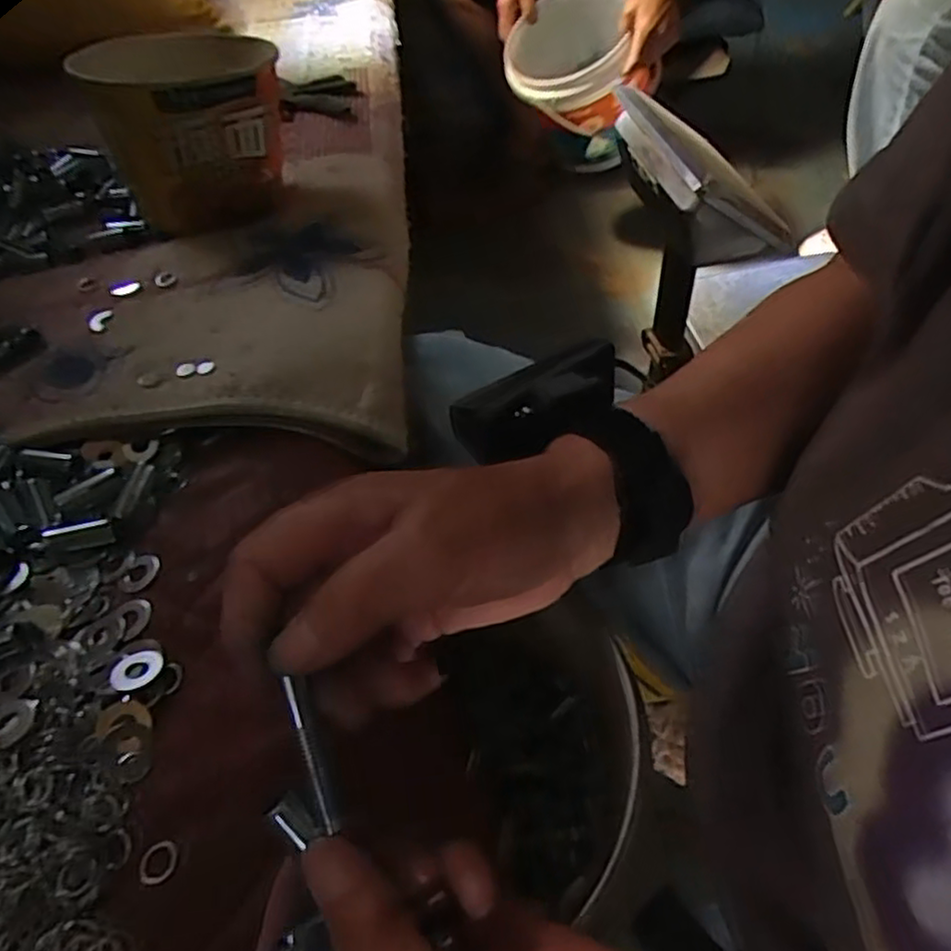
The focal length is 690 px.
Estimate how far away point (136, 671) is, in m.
0.305
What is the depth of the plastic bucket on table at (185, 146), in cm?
53.4
